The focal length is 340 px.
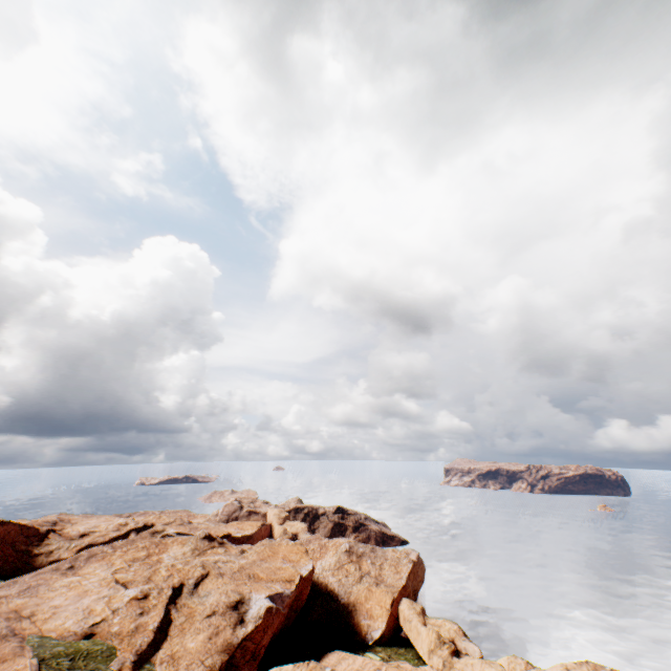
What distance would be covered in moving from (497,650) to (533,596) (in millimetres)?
22912

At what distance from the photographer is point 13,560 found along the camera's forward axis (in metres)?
51.1

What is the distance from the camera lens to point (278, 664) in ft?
115

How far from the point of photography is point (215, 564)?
45.5m

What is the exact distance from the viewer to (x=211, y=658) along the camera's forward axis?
2939cm

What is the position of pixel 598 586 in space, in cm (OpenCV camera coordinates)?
(5333, 5099, 6812)

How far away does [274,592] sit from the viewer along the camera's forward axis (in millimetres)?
37719

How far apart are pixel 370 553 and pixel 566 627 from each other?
3238cm

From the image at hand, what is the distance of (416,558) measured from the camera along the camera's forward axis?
62.6 meters

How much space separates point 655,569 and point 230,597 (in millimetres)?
98145

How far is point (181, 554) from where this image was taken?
5484cm

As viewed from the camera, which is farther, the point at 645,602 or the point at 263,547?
the point at 645,602

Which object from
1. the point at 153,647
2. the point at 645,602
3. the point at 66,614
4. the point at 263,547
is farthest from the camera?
the point at 645,602

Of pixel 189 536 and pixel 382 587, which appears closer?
pixel 382 587

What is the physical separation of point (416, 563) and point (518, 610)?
60.0 feet

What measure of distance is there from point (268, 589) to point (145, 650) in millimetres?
12559

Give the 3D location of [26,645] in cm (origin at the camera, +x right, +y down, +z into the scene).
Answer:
(-2578, 2587, 2802)

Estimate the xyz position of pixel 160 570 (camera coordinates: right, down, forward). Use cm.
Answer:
(-2177, 2936, 4184)

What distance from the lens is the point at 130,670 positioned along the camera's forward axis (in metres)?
27.9

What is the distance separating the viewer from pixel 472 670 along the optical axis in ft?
125

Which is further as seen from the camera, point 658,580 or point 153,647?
point 658,580

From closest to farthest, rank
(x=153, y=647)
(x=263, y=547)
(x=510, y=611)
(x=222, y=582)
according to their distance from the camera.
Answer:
(x=153, y=647)
(x=222, y=582)
(x=263, y=547)
(x=510, y=611)

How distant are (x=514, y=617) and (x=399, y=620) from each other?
22.9 meters
